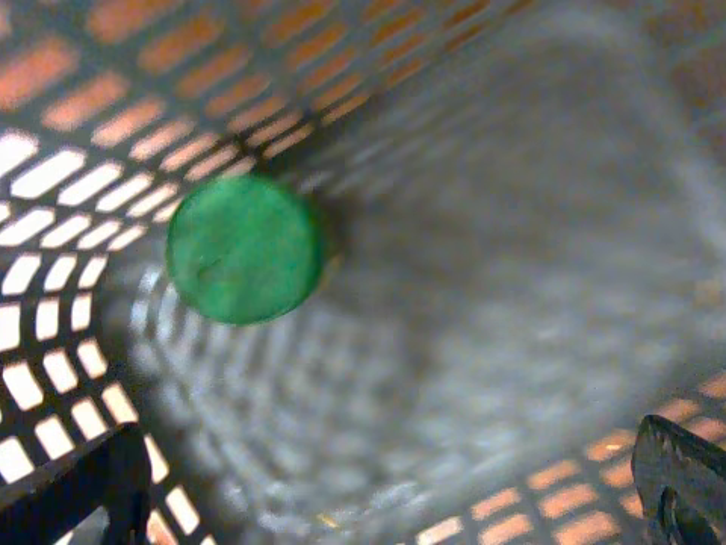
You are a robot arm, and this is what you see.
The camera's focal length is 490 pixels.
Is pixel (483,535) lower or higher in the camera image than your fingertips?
Lower.

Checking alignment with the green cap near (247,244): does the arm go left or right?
Left.

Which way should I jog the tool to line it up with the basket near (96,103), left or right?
Left.

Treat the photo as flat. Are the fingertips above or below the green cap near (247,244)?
Below.

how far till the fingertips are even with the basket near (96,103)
10.0 cm.

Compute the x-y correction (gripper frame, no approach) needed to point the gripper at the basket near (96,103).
9.9 cm to the left, 5.2 cm up.

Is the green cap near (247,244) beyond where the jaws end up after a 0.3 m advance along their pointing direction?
Nope.

